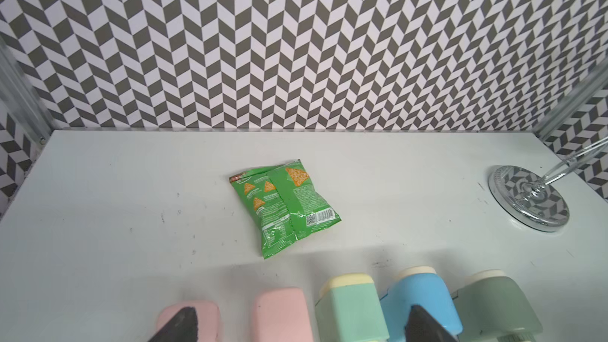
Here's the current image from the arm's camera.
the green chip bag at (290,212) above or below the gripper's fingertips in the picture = above
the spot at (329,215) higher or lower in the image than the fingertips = higher
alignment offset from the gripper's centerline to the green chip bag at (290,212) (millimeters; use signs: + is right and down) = [5, 131]
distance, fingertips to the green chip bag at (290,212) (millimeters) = 271
